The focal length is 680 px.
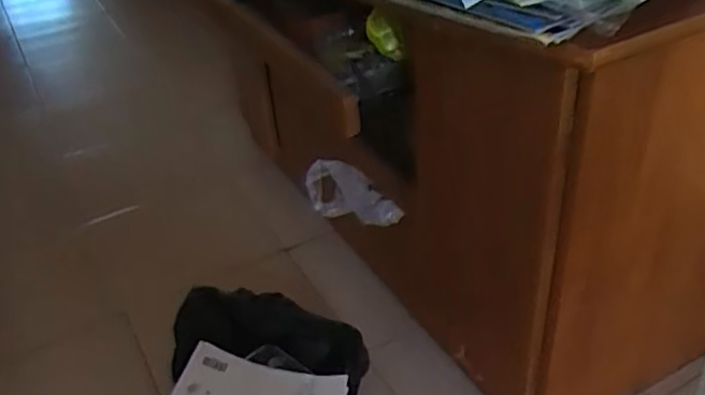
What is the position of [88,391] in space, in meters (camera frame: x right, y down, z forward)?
(-0.703, 0.517, 1.825)

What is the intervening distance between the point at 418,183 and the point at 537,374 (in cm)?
28.5

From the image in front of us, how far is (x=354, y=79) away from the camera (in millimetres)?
806

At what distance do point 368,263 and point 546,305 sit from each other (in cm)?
44.7

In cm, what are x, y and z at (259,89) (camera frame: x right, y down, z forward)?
(-17.0, -19.8, 125.2)

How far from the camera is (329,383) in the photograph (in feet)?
2.706

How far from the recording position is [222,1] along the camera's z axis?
3.575 ft

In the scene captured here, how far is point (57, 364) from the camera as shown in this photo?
1842 millimetres

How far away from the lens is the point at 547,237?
72.5 centimetres

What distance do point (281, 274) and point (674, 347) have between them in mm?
676

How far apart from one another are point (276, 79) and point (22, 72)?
1.364 metres

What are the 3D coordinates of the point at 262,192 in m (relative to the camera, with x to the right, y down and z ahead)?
(-0.200, -0.011, 1.528)

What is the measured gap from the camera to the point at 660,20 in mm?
557

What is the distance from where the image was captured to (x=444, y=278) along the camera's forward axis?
3.403 feet

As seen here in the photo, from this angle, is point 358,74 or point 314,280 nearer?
point 358,74

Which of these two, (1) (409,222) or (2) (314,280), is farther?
(2) (314,280)

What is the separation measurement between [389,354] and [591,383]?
0.355 meters

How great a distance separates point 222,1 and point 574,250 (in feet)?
2.212

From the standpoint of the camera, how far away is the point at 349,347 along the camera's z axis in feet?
3.050

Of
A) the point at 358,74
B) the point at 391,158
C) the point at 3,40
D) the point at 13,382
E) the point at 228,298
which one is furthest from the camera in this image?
the point at 3,40

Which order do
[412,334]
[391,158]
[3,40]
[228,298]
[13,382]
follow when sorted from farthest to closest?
[3,40]
[13,382]
[412,334]
[228,298]
[391,158]

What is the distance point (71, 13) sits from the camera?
2.385m

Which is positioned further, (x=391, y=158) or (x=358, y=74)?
(x=391, y=158)
